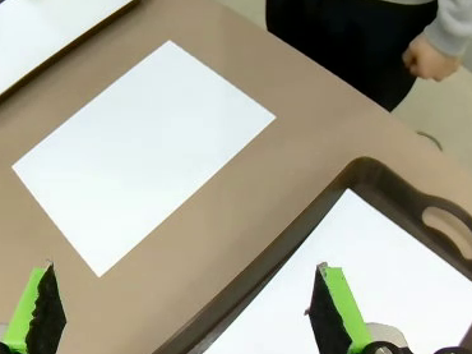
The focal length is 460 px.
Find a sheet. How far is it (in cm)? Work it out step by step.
Location: (161, 130)
Endpoints: (55, 222), (221, 77)
Apparent span = √((221 − 55)² + (222 − 77)²) = 220 px
Actual span ≈ 29.3 cm
Distance = focal length × actual span / apparent span = 460 × 29.3 / 220 = 61.3 cm
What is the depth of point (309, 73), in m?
0.61
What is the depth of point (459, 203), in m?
0.48
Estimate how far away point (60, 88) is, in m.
0.66
